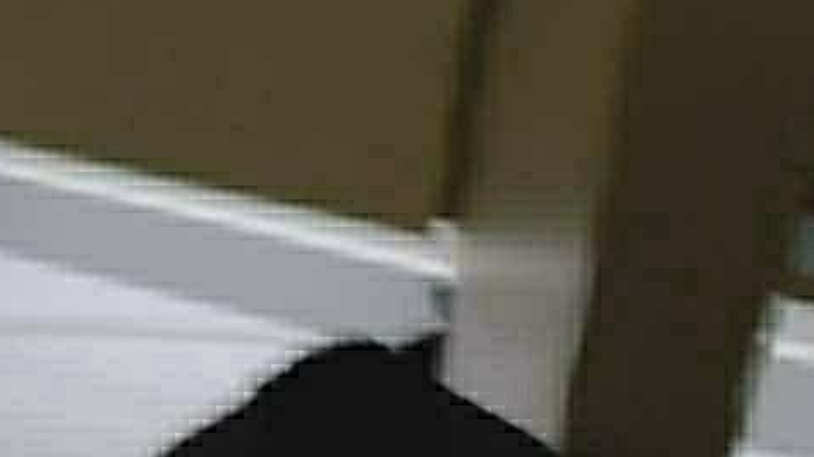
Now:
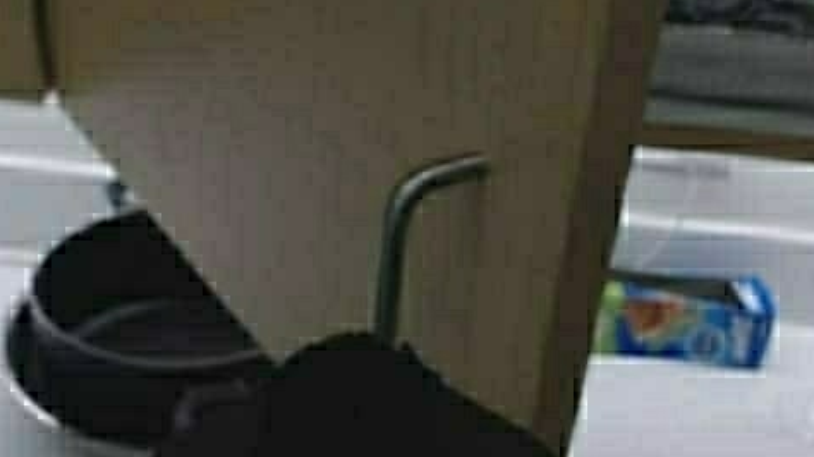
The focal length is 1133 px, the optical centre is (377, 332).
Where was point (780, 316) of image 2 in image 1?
out of view
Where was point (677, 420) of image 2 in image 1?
out of view
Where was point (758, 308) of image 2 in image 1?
out of view
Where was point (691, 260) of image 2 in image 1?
out of view
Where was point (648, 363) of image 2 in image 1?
out of view
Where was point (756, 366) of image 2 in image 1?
out of view
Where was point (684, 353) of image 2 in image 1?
out of view
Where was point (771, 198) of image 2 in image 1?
out of view
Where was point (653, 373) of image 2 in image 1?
out of view
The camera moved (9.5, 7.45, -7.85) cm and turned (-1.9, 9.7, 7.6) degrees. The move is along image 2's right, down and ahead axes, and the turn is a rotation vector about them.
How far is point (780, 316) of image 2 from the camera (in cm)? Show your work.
Match in image 1: out of view, so can't triangulate
Estimated depth ~ 106.9 cm
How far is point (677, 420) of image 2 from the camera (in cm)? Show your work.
Match in image 1: out of view, so can't triangulate
Estimated depth ~ 96.7 cm
